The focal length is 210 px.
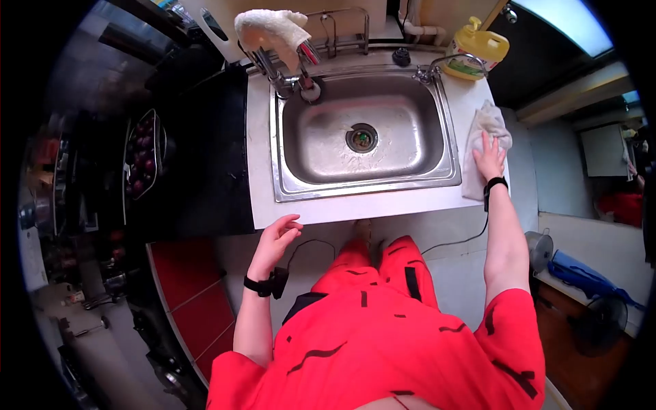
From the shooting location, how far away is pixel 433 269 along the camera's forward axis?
1289mm

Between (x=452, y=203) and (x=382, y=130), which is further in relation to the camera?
(x=382, y=130)

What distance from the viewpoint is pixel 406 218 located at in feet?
4.130

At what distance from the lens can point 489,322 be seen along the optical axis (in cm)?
20.9

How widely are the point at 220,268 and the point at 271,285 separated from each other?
129.9cm

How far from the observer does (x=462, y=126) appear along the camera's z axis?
0.491m

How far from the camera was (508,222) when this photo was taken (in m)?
0.310

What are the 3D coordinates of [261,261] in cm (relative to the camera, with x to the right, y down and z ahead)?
(-15.4, 9.3, 38.6)

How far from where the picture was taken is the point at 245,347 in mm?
324

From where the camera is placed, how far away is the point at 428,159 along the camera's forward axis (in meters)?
0.624

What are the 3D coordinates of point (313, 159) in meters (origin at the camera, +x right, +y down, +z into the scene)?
(-0.089, -0.184, 0.689)

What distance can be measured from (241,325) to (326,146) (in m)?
0.591

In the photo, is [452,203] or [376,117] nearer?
[452,203]

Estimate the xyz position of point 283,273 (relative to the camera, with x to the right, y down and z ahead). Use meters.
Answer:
(-0.123, 0.130, 0.437)

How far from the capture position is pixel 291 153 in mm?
617

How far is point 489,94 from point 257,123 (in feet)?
2.438

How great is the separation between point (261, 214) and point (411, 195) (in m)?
0.414

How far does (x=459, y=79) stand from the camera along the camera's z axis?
0.482 metres

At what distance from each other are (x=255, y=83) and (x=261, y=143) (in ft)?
0.725

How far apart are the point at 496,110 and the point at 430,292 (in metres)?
0.604
